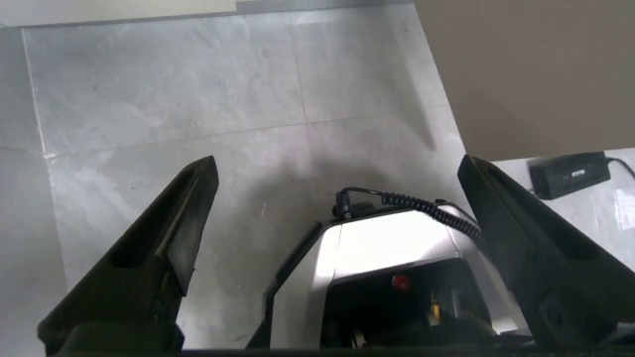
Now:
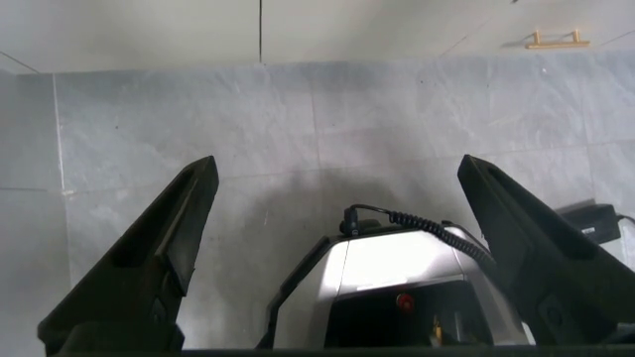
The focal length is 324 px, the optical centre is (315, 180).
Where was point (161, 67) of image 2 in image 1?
[134, 16]
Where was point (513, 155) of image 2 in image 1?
hidden
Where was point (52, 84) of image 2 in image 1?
[21, 41]
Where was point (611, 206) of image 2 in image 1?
[602, 152]
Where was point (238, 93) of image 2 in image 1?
[218, 47]
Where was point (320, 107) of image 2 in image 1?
[304, 59]
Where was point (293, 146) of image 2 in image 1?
[277, 100]
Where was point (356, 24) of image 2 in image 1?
out of view
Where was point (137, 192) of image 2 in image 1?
[121, 153]
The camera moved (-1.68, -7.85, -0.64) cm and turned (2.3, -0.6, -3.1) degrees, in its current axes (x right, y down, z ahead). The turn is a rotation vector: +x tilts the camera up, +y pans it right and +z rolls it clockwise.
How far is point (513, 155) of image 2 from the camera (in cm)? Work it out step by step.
Same point in image 1: hidden, so can't triangulate
Estimated depth ≈ 87.9 cm
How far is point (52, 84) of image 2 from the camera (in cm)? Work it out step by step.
Same point in image 1: (21, 41)
Lens distortion: small
With the camera's turn undone = (21, 41) rotated by (-2.3, 0.6, 3.1) degrees = (39, 42)
Disparity in y = 42 − 84 = -42 px
Pixels from centre = 42 − 180 = -138 px
Depth = (focal length × move down − pixels from centre × move ahead) / disparity = (324 × (-7.85) − (-138) × (-0.64)) / (-42) = (-2543.4 − 88.32) / (-42) = -2631.72 / (-42) = 62.7 cm
